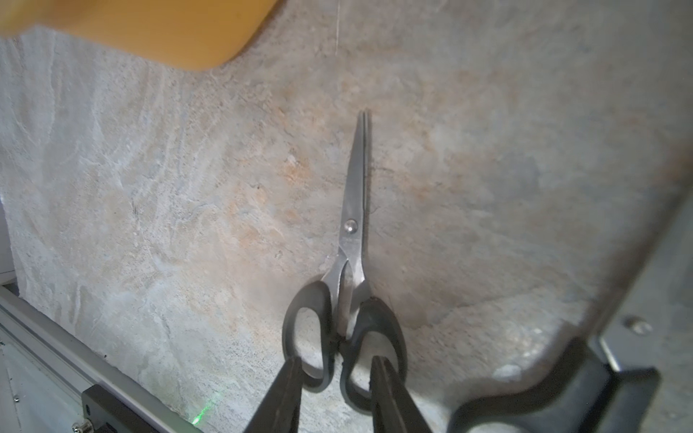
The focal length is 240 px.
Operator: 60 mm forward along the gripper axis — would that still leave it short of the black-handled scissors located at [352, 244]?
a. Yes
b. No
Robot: b
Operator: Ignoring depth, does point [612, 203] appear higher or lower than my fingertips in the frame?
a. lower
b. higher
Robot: b
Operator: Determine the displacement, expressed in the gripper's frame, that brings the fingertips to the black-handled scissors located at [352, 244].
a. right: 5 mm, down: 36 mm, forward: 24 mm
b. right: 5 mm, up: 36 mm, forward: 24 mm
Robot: b
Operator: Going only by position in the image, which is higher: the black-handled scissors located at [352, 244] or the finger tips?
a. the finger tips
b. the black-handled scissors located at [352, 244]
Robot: b
